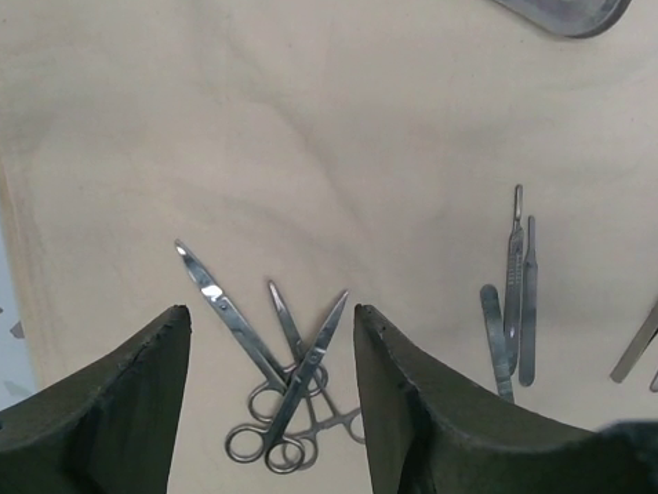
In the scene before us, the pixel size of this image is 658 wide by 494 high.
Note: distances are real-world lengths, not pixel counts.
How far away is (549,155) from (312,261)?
0.536 feet

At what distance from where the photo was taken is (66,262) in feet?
0.964

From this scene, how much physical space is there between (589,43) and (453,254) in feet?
0.496

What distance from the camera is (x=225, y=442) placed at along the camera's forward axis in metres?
0.350

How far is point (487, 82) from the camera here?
0.317 metres

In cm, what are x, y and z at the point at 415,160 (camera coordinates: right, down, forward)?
(5.1, -5.2, 32.1)

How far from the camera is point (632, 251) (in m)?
0.378

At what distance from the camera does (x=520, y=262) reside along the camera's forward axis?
360mm

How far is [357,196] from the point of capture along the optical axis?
12.60 inches

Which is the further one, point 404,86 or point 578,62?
point 578,62

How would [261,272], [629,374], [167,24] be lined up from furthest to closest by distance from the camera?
1. [629,374]
2. [261,272]
3. [167,24]

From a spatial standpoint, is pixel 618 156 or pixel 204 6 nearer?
pixel 204 6

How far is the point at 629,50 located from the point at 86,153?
0.327 metres

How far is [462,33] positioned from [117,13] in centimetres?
18.8

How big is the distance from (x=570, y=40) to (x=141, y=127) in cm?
25.5

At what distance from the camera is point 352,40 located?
0.292 meters

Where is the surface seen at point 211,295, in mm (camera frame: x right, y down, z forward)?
(-70, 29, 319)

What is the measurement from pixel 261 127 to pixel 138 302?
12.4 centimetres

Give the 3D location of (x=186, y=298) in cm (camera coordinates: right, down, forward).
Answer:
(-8.4, 3.0, 31.6)

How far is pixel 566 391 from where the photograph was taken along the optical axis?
0.402 meters

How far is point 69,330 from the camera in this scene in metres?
0.306

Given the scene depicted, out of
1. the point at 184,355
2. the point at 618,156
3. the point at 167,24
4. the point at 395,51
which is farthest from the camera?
the point at 618,156

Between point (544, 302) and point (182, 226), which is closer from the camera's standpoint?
point (182, 226)
